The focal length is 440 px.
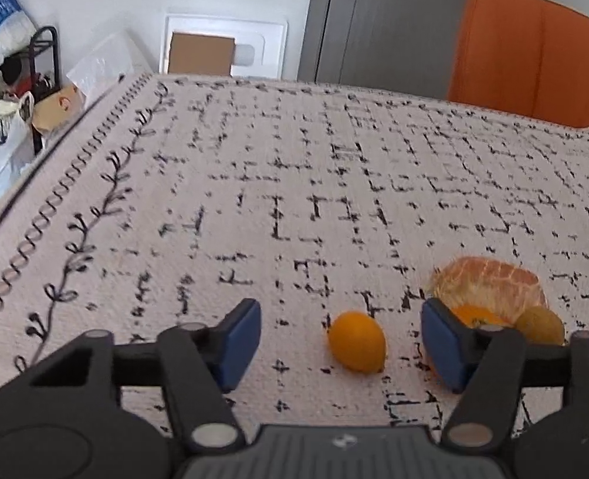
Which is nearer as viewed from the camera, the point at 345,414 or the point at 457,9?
the point at 345,414

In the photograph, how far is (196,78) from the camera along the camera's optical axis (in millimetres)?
410

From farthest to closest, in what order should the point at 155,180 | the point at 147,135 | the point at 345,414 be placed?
1. the point at 147,135
2. the point at 155,180
3. the point at 345,414

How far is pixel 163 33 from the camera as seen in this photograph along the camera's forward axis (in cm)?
143.8

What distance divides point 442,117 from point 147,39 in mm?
1406

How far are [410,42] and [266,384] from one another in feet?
5.297

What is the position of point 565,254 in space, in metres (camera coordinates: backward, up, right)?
(-0.259, -0.013, 0.183)

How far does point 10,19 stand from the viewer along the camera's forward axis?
1218mm

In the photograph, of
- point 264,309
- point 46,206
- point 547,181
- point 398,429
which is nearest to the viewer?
point 398,429

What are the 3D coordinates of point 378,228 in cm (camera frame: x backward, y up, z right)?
(-25.6, 0.7, 4.9)

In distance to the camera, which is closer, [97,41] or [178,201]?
[178,201]

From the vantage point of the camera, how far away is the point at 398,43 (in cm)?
150.3

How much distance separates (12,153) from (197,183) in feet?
4.380

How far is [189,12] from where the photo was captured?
1.414 meters

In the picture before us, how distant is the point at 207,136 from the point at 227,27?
4.347 ft

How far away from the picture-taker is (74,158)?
0.901 ft

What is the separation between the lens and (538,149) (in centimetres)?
38.5

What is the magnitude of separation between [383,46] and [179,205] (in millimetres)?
1493

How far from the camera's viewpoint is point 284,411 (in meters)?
0.160

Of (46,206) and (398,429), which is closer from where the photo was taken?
(398,429)

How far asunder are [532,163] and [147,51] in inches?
59.41

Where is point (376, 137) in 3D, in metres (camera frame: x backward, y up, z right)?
(-0.356, 0.085, 0.068)

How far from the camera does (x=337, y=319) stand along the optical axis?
0.609 feet
